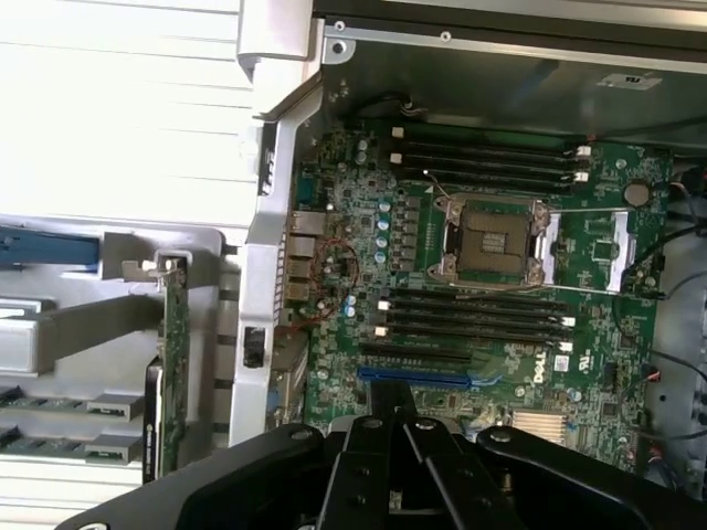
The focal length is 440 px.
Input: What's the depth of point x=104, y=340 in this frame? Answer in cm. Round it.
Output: 31 centimeters or so.
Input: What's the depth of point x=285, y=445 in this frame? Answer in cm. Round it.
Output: 10 centimeters or so.
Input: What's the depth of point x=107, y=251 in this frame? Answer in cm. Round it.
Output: 34 centimeters or so.
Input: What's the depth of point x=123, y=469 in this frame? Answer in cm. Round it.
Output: 37 centimeters or so.
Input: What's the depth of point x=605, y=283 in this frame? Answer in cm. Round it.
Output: 36 centimeters or so.
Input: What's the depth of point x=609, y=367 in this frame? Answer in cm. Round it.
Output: 36 centimeters or so.
